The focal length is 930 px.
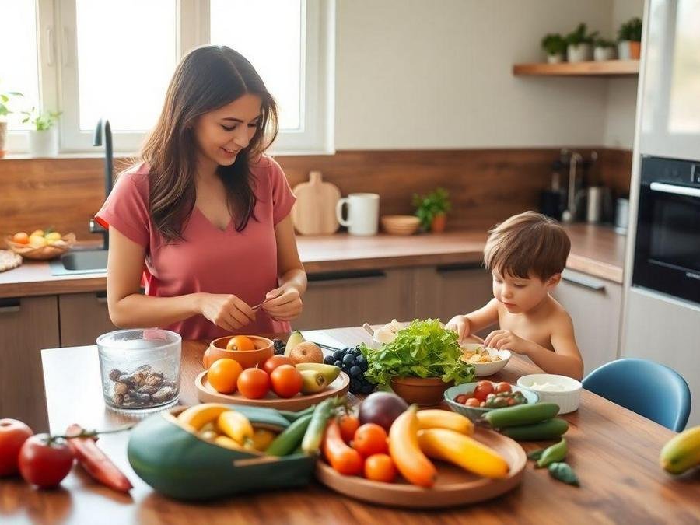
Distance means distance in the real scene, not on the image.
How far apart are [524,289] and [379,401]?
0.81m

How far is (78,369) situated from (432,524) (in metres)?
1.00

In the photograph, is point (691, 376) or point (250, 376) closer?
point (250, 376)

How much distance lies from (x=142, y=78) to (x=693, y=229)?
2.10 meters

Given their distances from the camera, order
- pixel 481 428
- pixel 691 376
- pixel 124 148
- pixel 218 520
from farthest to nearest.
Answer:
1. pixel 124 148
2. pixel 691 376
3. pixel 481 428
4. pixel 218 520

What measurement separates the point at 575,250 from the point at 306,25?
1.41 m

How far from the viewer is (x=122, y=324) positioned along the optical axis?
2.22m

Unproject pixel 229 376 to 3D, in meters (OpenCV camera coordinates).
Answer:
(-0.22, 0.21, 1.71)

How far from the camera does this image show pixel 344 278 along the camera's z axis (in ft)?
11.0

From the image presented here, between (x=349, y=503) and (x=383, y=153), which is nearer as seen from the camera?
(x=349, y=503)

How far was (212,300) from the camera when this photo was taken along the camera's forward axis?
81.5 inches

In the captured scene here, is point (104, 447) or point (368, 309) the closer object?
point (104, 447)

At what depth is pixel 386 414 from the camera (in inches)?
59.4

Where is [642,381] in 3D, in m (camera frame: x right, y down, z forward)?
(0.68, 0.28, 2.16)

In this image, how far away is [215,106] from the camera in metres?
2.14

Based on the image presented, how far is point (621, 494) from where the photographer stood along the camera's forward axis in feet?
4.75

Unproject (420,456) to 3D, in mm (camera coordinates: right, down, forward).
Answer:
(105, 291, 1391)

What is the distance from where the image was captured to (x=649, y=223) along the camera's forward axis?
10.7ft

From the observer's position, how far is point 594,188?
4136mm

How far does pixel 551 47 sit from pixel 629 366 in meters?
2.16

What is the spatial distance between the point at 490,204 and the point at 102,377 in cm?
270

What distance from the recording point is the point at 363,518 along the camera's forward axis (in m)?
1.35

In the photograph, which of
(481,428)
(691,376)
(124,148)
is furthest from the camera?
(124,148)
